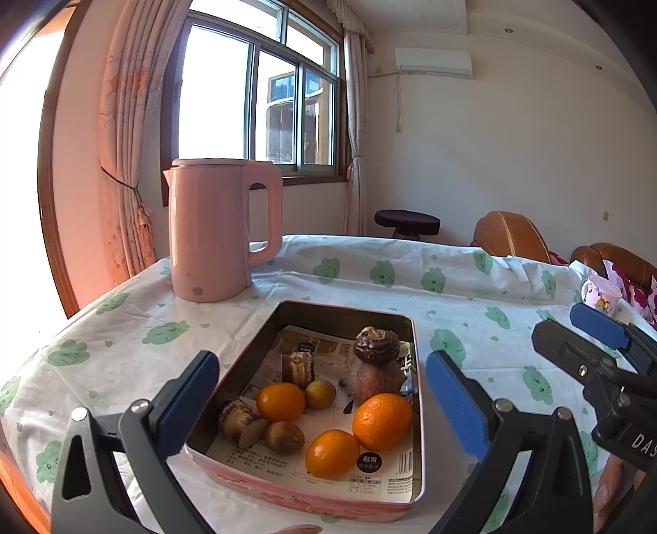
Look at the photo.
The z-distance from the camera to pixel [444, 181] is 2.1m.
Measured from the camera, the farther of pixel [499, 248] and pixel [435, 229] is pixel [435, 229].
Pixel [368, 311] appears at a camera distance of 0.3m.
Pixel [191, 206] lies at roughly 0.3m from the camera.
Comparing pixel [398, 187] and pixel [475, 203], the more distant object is pixel [398, 187].
